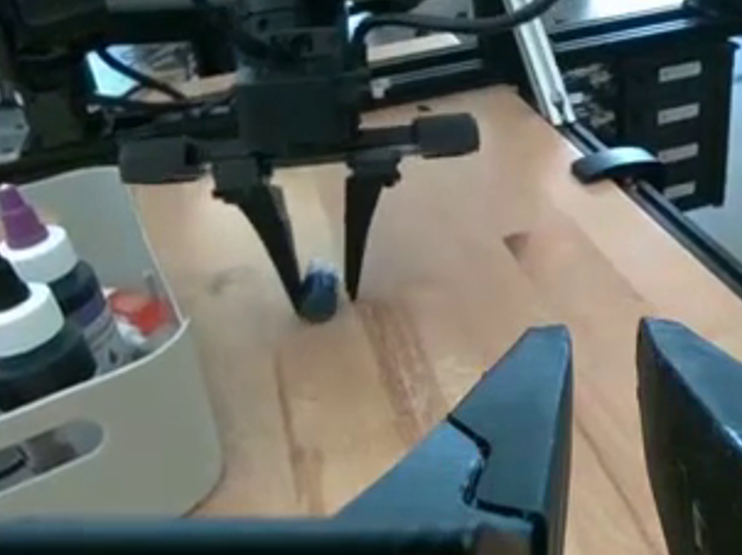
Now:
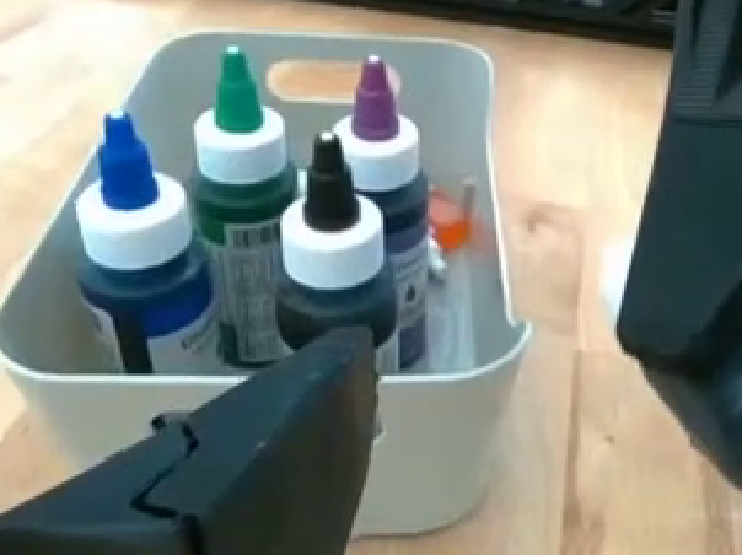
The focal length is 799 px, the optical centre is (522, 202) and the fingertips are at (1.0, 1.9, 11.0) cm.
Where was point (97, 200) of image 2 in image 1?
out of view
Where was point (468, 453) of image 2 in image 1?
[195, 440]
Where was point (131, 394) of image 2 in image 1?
out of view
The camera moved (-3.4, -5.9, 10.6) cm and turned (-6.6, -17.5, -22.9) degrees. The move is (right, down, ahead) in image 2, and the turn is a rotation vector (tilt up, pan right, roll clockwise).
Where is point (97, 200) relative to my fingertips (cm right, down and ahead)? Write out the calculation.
In image 1: out of view, so can't triangulate
Depth ≈ 21.2 cm
Right of the camera = (x - centre x) × depth / focal length = (97 - 522) × 21.2 / 799 = -11.3 cm
Down from the camera = (y - centre y) × depth / focal length = (200 - 202) × 21.2 / 799 = -0.1 cm
Offset = (right, down, depth) - fingertips = (-11.3, -0.1, 21.2) - (1.0, 1.9, 11.0) = (-12.3, -2.0, 10.2) cm
Would the fingertips close on that exact spot? no
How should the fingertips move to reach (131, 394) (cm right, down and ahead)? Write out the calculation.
In image 1: out of view, so can't triangulate
Depth ≈ 19.0 cm
Right of the camera = (x - centre x) × depth / focal length = (131 - 522) × 19.0 / 799 = -9.3 cm
Down from the camera = (y - centre y) × depth / focal length = (394 - 202) × 19.0 / 799 = 4.6 cm
Offset = (right, down, depth) - fingertips = (-9.3, 4.6, 19.0) - (1.0, 1.9, 11.0) = (-10.3, 2.7, 8.0) cm
Would the fingertips close on that exact spot? no
